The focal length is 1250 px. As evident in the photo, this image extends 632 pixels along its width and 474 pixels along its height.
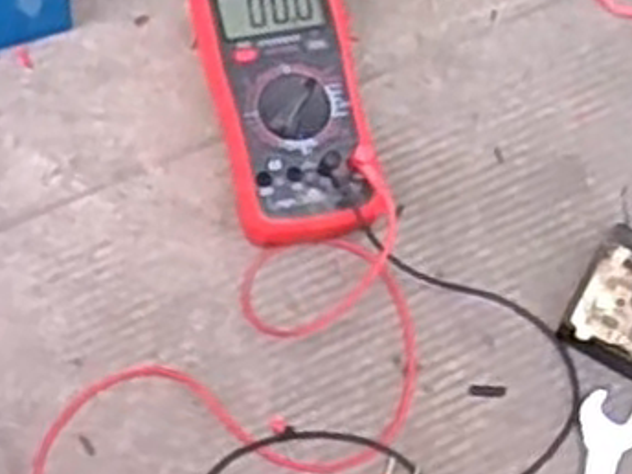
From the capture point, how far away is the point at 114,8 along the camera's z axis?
2.732 feet

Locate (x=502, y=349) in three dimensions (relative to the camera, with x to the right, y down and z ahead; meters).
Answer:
(0.111, 0.068, 0.765)

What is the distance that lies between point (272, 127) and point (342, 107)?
0.150 ft

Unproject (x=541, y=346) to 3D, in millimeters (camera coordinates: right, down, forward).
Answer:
(134, 66, 767)

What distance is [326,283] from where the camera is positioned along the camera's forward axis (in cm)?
76.6

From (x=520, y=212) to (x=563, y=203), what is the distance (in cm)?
2.7

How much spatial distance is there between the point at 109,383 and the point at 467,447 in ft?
0.70

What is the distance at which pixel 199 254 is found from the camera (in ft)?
2.52

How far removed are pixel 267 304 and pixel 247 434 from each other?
0.269ft

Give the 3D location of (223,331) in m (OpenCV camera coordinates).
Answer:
(-0.056, 0.057, 0.751)

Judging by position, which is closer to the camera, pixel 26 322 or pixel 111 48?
pixel 26 322

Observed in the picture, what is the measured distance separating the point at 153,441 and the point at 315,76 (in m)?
0.24

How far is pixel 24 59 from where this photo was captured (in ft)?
2.65

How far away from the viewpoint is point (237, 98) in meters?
0.76

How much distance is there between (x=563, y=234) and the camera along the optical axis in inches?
31.45

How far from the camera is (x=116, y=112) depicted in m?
0.80

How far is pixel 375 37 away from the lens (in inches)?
33.10

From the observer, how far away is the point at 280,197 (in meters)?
0.75

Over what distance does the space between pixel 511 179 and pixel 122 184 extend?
0.815 ft
